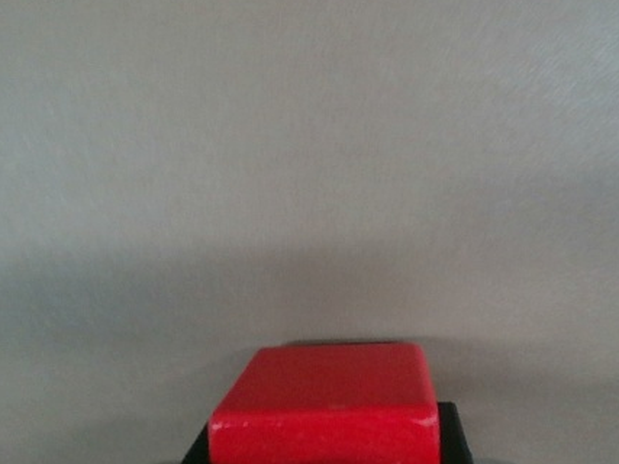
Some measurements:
deeper object, the spot at pixel [267, 411] vs the spot at pixel [141, 355] - the spot at pixel [141, 355]
depth at the spot at pixel [50, 155] - 18.0 centimetres
line length the spot at pixel [141, 355] to the spot at pixel [531, 338] - 12.0 centimetres
